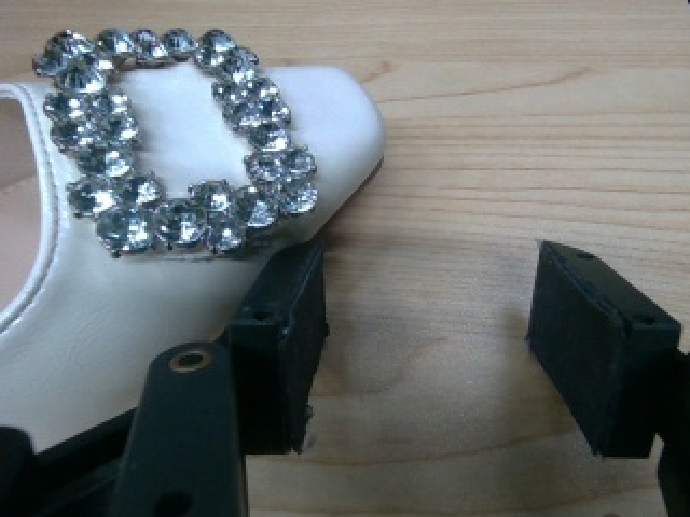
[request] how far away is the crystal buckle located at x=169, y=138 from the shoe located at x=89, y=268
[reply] 1.2 inches
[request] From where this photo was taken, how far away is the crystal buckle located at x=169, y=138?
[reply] 3.9 inches
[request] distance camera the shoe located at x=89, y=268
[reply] 3.4 inches
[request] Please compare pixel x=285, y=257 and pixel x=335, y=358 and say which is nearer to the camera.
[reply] pixel x=285, y=257
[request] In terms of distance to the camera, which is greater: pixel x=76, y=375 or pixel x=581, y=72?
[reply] pixel x=581, y=72
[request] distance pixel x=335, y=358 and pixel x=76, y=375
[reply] 2.0 inches
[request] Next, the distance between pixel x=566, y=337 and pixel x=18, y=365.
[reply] 3.7 inches
